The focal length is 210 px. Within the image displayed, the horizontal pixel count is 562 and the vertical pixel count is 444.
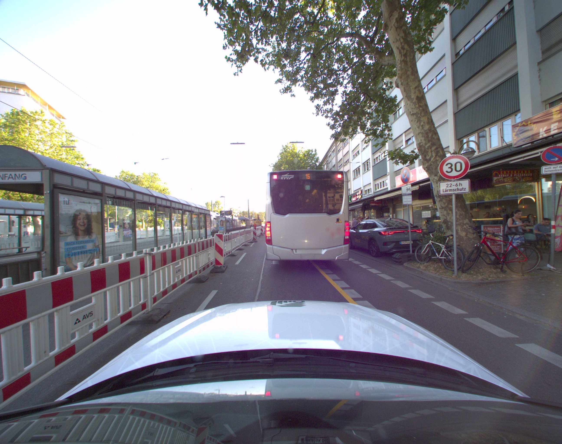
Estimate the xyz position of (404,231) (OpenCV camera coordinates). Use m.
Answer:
(4.55, 0.41, 7.99)

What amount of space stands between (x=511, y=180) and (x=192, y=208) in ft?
49.9

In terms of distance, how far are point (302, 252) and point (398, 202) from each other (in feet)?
51.2

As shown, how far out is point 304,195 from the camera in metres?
6.23

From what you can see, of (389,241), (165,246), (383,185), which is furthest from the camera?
(383,185)

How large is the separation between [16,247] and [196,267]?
15415 millimetres

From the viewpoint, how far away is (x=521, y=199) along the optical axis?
41.8 ft

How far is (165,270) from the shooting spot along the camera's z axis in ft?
13.1

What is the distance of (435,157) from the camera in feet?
18.3

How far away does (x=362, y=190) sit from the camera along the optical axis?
86.5ft

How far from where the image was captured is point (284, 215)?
7.24m

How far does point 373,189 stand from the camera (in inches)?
887

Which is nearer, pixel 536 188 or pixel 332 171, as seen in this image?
pixel 332 171

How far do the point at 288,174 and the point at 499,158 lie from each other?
8149 mm

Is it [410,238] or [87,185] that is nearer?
[87,185]

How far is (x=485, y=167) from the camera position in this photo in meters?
8.35

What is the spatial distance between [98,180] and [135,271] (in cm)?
429

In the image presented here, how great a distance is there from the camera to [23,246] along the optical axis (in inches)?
504

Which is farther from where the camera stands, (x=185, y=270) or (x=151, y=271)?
(x=185, y=270)

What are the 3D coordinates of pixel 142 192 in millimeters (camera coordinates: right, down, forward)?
(-5313, -1042, 7860)

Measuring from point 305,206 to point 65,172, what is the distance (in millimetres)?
5733

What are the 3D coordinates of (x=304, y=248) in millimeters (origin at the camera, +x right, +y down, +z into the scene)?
(576, 804, 6209)

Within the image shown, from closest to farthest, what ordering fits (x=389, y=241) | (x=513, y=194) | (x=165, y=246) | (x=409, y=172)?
1. (x=165, y=246)
2. (x=409, y=172)
3. (x=389, y=241)
4. (x=513, y=194)
